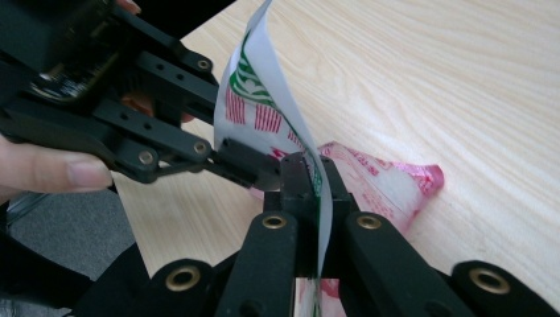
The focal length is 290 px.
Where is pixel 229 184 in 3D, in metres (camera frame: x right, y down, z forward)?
(-0.046, 0.024, 0.263)

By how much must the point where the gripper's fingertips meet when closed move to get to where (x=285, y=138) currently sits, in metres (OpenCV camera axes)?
(-0.006, -0.015, 0.002)

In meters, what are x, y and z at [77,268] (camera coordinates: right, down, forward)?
(-0.708, 0.388, 0.997)

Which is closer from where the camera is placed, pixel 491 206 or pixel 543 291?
pixel 543 291

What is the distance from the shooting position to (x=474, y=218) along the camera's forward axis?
198mm

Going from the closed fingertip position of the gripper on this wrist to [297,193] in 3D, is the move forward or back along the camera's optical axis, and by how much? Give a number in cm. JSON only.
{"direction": "back", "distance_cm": 3.1}

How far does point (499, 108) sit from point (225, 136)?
0.23 m

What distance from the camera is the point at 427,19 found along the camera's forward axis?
29.2 centimetres

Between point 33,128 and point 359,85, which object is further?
point 359,85

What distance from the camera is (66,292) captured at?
37.7 cm

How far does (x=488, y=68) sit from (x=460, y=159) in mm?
95

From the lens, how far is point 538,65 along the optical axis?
0.24 m

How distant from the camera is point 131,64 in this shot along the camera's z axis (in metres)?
0.13

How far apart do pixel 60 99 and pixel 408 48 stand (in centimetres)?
28.6

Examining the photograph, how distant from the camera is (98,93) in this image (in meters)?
0.12

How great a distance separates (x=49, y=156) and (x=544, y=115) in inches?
12.47

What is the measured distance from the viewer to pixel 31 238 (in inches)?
43.95

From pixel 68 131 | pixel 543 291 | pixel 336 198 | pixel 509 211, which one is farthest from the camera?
pixel 509 211

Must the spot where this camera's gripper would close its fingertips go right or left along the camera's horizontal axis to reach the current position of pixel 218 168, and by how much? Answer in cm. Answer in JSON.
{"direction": "left", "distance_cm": 3.8}

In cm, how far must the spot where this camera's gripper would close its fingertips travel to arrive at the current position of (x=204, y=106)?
7.1

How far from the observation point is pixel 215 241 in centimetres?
24.1

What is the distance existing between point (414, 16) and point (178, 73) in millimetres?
270

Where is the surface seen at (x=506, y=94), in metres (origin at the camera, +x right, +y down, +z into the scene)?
(0.187, -0.052, 0.234)

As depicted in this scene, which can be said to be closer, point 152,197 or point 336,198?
point 336,198

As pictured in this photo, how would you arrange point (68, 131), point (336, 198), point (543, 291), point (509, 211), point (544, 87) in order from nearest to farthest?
point (336, 198)
point (68, 131)
point (543, 291)
point (509, 211)
point (544, 87)

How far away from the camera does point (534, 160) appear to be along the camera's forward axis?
206 mm

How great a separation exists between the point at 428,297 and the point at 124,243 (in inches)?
44.79
